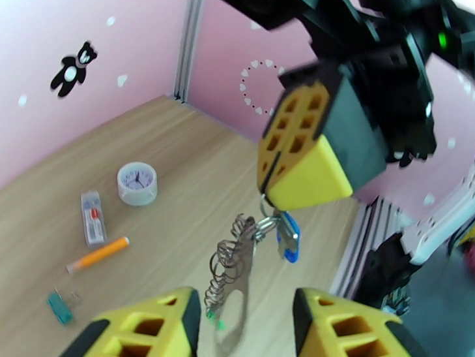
Subtracting the camera distance of the blue-headed key @ (x=288, y=237) from that of the teal clip, is the result negative or positive?

Positive.

Leave the rightmost of the two items and take the other. Which one gets taken, the blue-headed key @ (x=288, y=237) or the teal clip?

The teal clip.

If a cursor that belongs on the blue-headed key @ (x=288, y=237) sat on the teal clip instead, which way would it be off, left or right?

Left.

In a re-render with exponential distance fog, which would show stronger contrast, the blue-headed key @ (x=288, y=237) or the teal clip?

The blue-headed key.

